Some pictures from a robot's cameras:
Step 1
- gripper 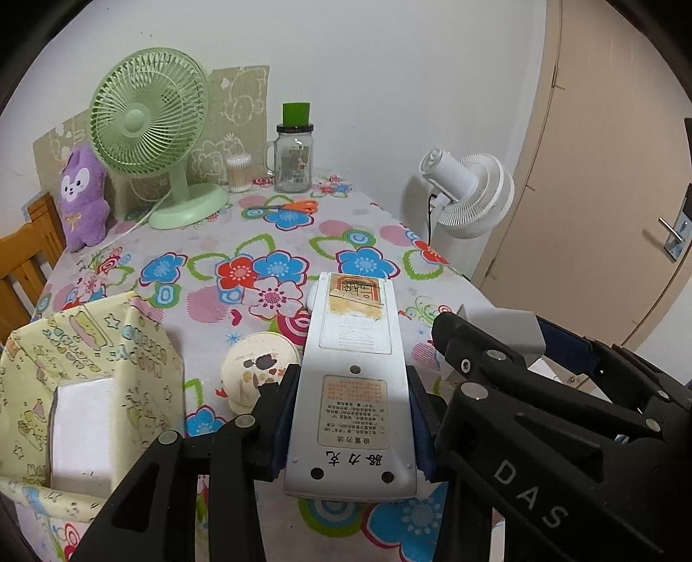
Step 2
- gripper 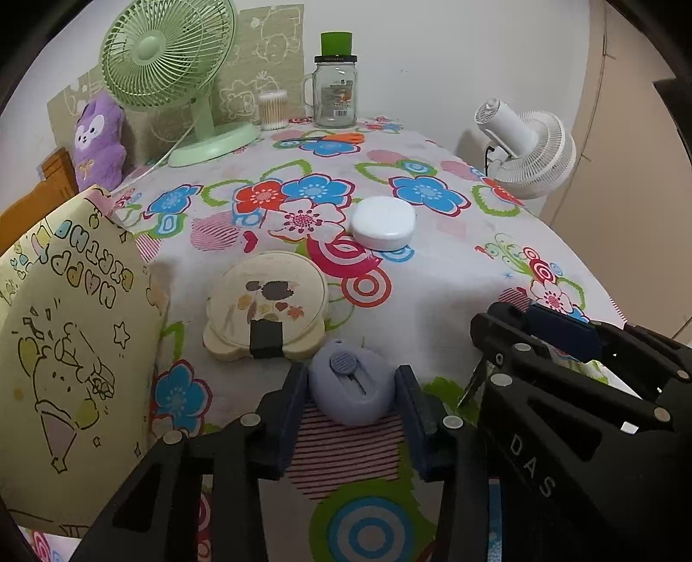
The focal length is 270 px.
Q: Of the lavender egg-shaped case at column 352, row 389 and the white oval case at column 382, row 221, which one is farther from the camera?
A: white oval case
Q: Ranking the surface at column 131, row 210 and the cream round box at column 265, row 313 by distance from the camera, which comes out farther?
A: surface at column 131, row 210
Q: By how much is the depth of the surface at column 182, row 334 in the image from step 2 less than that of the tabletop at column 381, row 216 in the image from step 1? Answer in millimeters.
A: 317
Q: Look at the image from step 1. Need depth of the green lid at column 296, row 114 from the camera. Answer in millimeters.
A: 392
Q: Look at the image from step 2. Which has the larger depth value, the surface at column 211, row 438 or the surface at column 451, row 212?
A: surface at column 451, row 212
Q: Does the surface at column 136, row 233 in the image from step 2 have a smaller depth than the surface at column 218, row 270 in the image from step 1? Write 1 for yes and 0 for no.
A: 1
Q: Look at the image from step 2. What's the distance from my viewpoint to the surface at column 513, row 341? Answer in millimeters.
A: 99
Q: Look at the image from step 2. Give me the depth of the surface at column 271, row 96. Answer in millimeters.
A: 360
